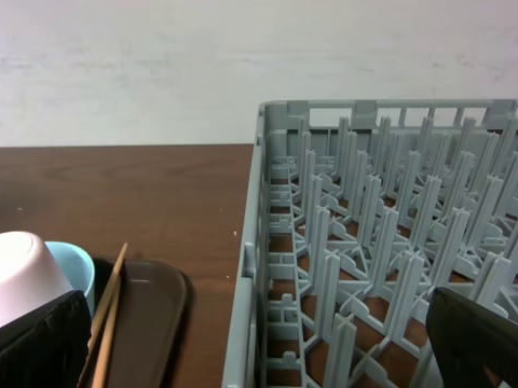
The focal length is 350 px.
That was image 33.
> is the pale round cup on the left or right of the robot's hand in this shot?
Left.
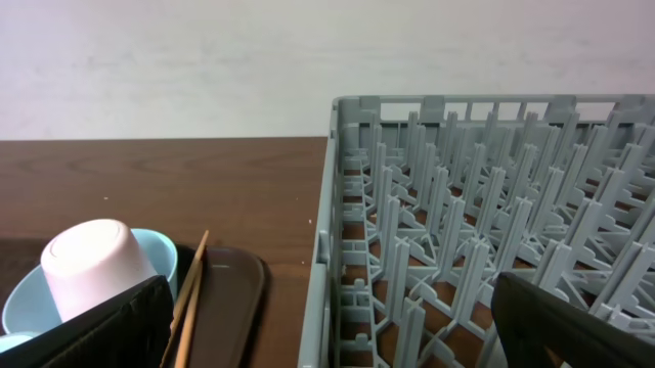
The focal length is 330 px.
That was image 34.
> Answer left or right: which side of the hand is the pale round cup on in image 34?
Left.
